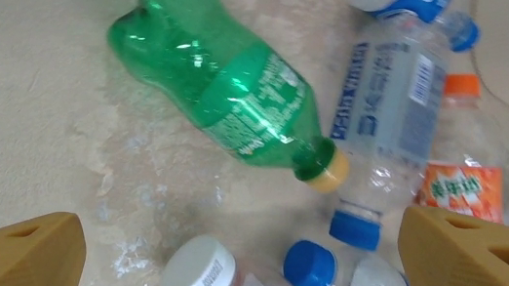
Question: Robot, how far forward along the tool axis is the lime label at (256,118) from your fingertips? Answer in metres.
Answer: Around 0.095 m.

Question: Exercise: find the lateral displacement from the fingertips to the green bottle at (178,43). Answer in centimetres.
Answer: 2.8 cm left.

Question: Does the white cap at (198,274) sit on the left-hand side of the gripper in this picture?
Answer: Yes.

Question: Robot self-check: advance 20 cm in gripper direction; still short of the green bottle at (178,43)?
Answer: No.

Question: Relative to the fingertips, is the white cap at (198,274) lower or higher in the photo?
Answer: Lower.

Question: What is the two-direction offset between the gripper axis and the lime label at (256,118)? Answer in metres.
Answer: 0.009 m right, then 0.025 m down.

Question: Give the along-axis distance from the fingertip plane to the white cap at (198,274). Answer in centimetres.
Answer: Around 6.1 cm.

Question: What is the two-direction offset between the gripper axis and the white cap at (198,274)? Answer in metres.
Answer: 0.020 m left, then 0.098 m down.

